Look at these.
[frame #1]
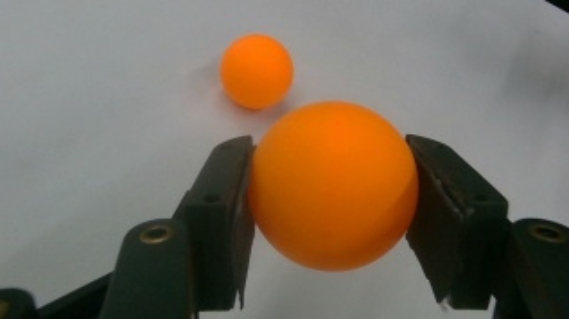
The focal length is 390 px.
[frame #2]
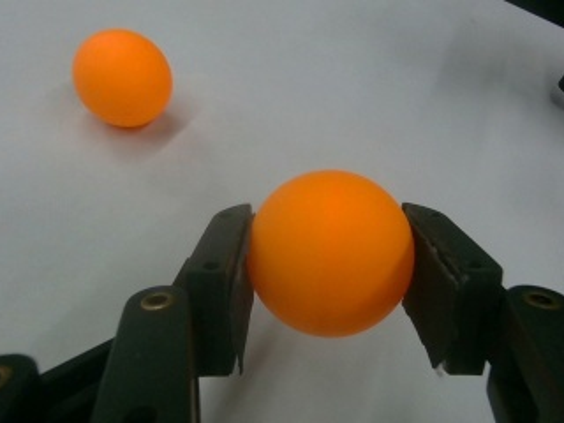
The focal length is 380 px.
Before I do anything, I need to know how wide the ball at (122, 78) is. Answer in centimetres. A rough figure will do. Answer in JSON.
{"estimate_cm": 4}
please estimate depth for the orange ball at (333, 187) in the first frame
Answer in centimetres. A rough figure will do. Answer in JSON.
{"estimate_cm": 7}
